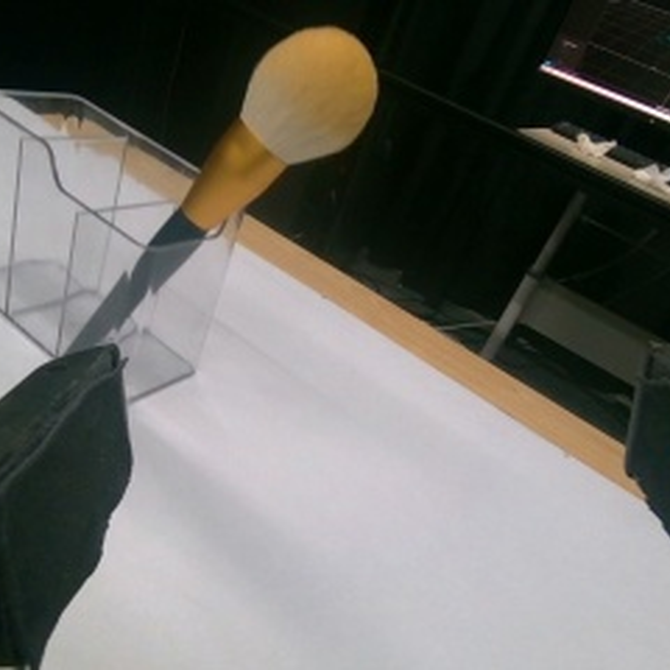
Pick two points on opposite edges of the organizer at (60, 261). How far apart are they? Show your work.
Real size ≈ 11.6 cm
Edges: (22, 330), (141, 137)
Size in pixels = √((141 - 22)² + (330 - 137)²) = 227 px
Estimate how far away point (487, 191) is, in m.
2.039
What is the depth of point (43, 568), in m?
0.068
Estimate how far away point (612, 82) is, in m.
1.456
